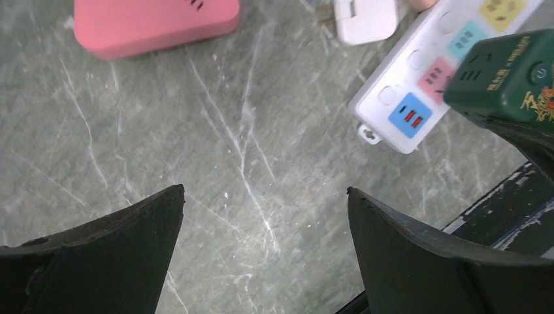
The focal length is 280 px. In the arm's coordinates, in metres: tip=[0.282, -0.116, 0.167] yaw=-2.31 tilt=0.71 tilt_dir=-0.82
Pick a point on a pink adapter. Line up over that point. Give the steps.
Pink adapter: pixel (123, 27)
Where the gripper would land: (260, 148)
Gap right in the image ≈ -0.113 m
Gap up in the image ≈ 0.106 m
Image right, in the arm's axes = (cos(yaw), sin(yaw)) = (cos(-2.31), sin(-2.31)) = (-0.674, -0.739)
Image up, in the arm's axes = (-sin(yaw), cos(yaw)) = (0.739, -0.674)
Move = gap right · image right + gap up · image up = -0.113 · (-0.674, -0.739) + 0.106 · (0.739, -0.674) = (0.154, 0.012) m
New position = tip + move = (0.282, -0.116) + (0.154, 0.012) = (0.436, -0.104) m
Distance to move = √(0.154² + 0.012²) = 0.154 m
Lined up before moving (within 0.02 m)? 0.154 ≥ 0.02, so no
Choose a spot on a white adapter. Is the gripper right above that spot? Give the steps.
White adapter: pixel (366, 17)
Where the gripper would land: (260, 148)
Gap right in the image ≈ 0.099 m
Gap up in the image ≈ 0.128 m
Image right, in the arm's axes = (cos(yaw), sin(yaw)) = (cos(-2.31), sin(-2.31)) = (-0.674, -0.739)
Image up, in the arm's axes = (-sin(yaw), cos(yaw)) = (0.739, -0.674)
Move = gap right · image right + gap up · image up = 0.099 · (-0.674, -0.739) + 0.128 · (0.739, -0.674) = (0.028, -0.159) m
New position = tip + move = (0.282, -0.116) + (0.028, -0.159) = (0.310, -0.275) m
Distance to move = √(0.028² + (-0.159)²) = 0.161 m
Lined up (within 0.02 m)? 0.161 ≥ 0.02, so no
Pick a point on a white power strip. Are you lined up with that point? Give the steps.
White power strip: pixel (398, 107)
Where the gripper would land: (260, 148)
Gap right in the image ≈ 0.133 m
Gap up in the image ≈ 0.044 m
Image right, in the arm's axes = (cos(yaw), sin(yaw)) = (cos(-2.31), sin(-2.31)) = (-0.674, -0.739)
Image up, in the arm's axes = (-sin(yaw), cos(yaw)) = (0.739, -0.674)
Move = gap right · image right + gap up · image up = 0.133 · (-0.674, -0.739) + 0.044 · (0.739, -0.674) = (-0.057, -0.128) m
New position = tip + move = (0.282, -0.116) + (-0.057, -0.128) = (0.225, -0.244) m
Distance to move = √((-0.057)² + (-0.128)²) = 0.140 m
Lined up (within 0.02 m)? 0.140 ≥ 0.02, so no
